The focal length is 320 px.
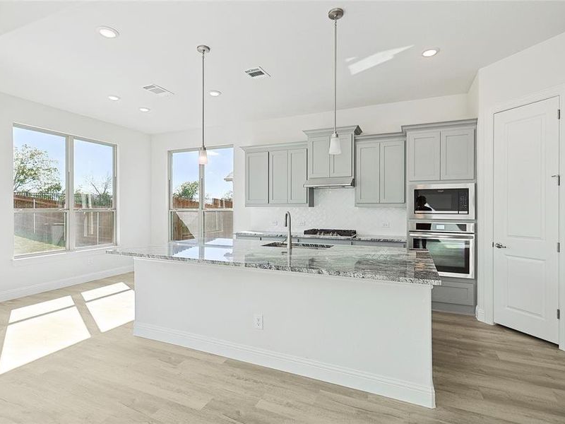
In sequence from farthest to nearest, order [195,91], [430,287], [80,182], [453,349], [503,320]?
[80,182], [195,91], [503,320], [453,349], [430,287]

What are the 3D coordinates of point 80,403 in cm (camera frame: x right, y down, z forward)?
(-135, 128, 214)

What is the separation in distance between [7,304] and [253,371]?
378 centimetres

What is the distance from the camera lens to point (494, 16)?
8.85 ft

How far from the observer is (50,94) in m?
4.41

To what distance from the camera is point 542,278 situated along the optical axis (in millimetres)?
3173

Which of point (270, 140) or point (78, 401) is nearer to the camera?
point (78, 401)

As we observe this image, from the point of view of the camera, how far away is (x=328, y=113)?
5324mm

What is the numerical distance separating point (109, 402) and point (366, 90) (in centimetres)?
431

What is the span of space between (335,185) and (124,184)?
414 cm

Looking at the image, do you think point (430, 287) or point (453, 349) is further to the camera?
point (453, 349)

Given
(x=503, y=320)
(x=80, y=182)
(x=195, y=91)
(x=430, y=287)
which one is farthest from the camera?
(x=80, y=182)

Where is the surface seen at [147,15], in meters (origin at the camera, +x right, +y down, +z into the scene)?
(-1.09, -1.60, 2.62)

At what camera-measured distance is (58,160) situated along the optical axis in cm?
518

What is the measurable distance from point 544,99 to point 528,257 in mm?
1521

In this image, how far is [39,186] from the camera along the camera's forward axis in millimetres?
4922

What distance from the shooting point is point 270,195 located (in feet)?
17.7

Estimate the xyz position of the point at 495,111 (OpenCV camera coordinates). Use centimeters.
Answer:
(231, -109, 356)

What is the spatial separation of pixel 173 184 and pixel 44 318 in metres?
3.59

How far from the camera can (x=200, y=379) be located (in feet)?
7.99

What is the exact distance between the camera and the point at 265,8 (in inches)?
100

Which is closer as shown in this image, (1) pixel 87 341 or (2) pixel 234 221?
(1) pixel 87 341

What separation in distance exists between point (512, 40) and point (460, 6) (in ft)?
3.04
